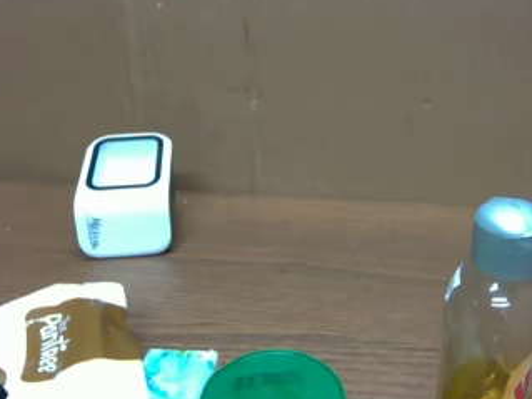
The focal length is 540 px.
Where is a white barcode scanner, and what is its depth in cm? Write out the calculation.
Pixel: (124, 179)
Opposite edges: (75, 195), (170, 195)
Size in pixels = 170 − 75 = 95 px
Actual size ≈ 9.0 cm
Distance from the camera = focal length × actual size / size in pixels = 540 × 9.0 / 95 = 51.2 cm
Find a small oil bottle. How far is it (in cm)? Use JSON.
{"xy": [502, 287], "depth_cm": 22.1}
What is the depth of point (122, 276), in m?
0.49
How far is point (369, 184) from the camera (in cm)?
62.4
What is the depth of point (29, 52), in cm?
65.2
